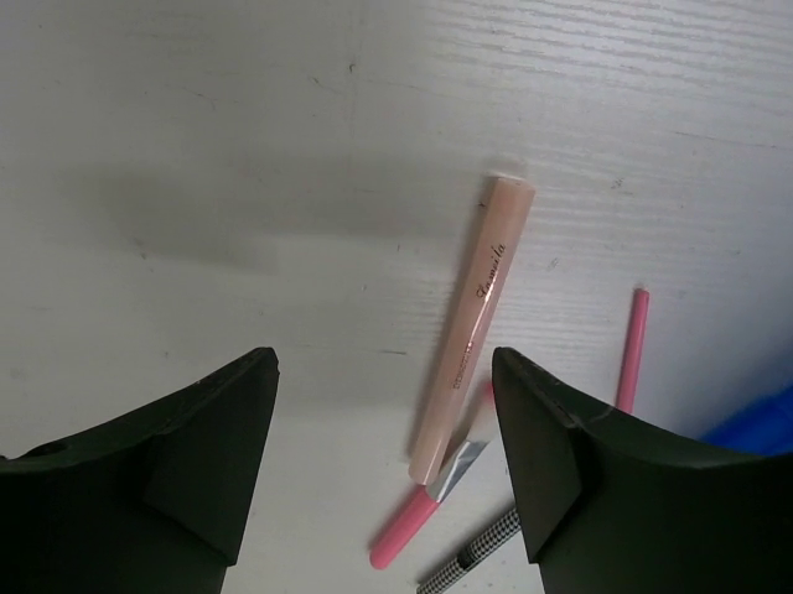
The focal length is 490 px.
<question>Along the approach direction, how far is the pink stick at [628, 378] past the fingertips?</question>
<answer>~0.6 inches.</answer>
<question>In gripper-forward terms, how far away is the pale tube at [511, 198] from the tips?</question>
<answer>~1.7 inches.</answer>
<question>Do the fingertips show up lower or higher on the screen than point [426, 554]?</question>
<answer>Higher.</answer>
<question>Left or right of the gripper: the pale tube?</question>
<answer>Right.</answer>
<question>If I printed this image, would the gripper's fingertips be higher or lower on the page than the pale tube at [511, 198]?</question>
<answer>Lower.</answer>
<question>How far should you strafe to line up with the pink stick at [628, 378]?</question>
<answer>Right 3.8 inches.</answer>
